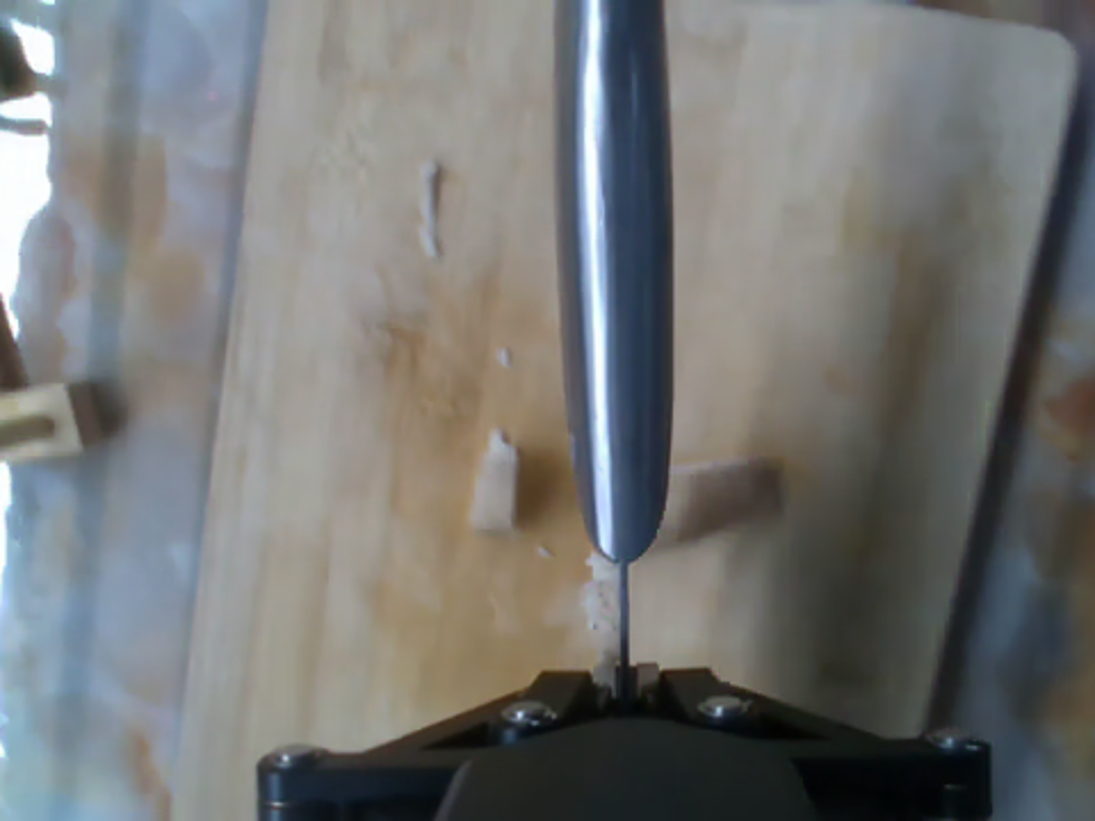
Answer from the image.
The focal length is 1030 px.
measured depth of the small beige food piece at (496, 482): 30.4 cm
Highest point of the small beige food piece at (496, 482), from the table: 3.5 cm
